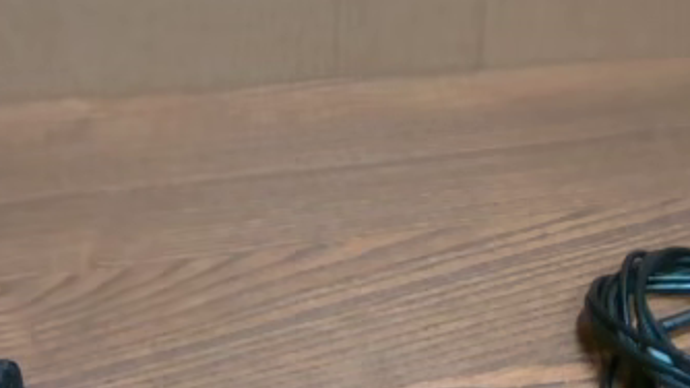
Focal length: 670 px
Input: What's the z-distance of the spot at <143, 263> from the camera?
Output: It's roughly 15.6 in from the lens.
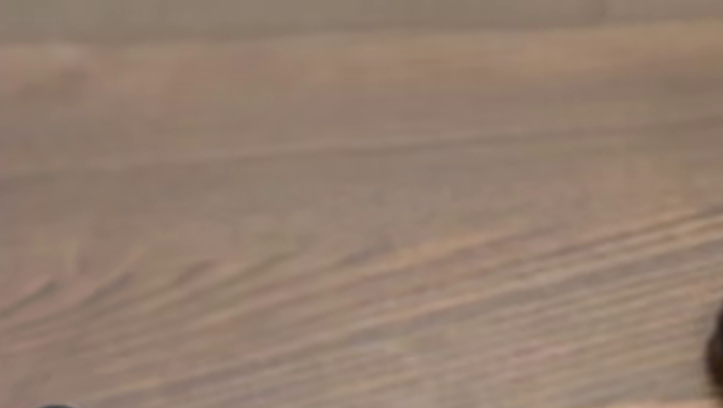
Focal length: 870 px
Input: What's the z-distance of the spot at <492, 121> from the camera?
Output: It's roughly 20.5 in from the lens.
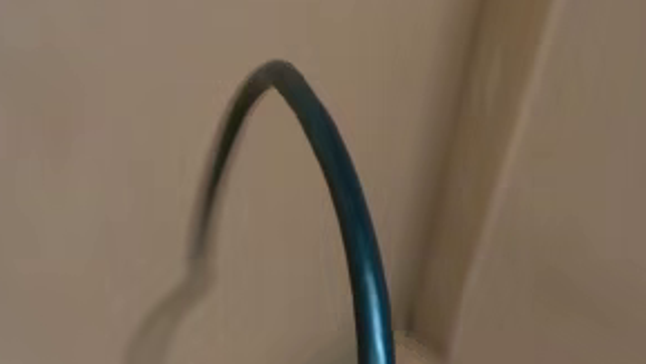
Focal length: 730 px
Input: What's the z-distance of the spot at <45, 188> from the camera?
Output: It's roughly 14.4 in from the lens.
